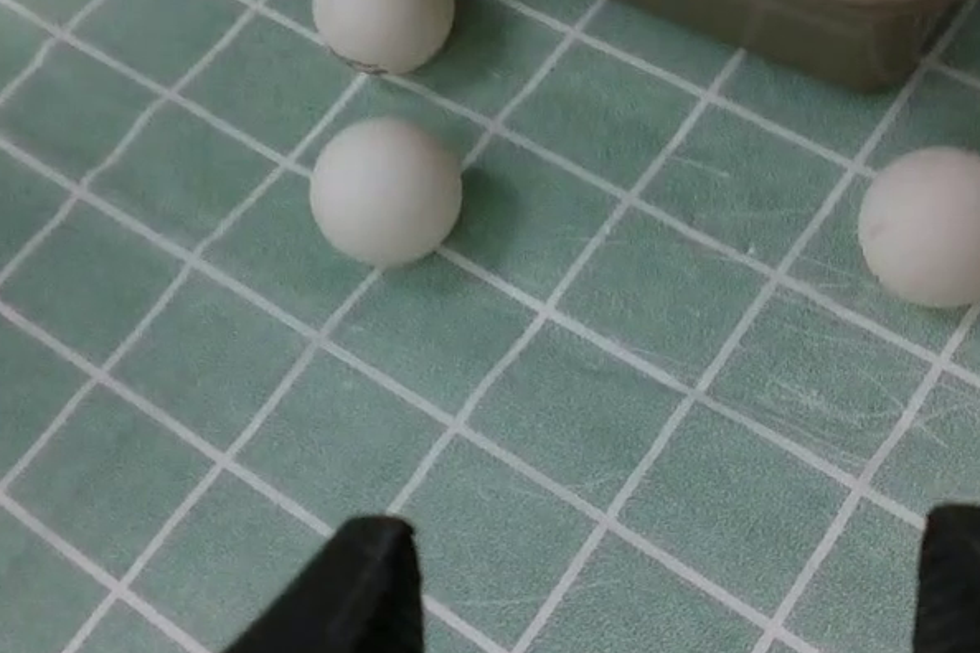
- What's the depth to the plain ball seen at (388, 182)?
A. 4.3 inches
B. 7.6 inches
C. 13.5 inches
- C. 13.5 inches
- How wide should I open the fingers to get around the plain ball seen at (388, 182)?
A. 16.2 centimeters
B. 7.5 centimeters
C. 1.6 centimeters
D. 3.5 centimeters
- D. 3.5 centimeters
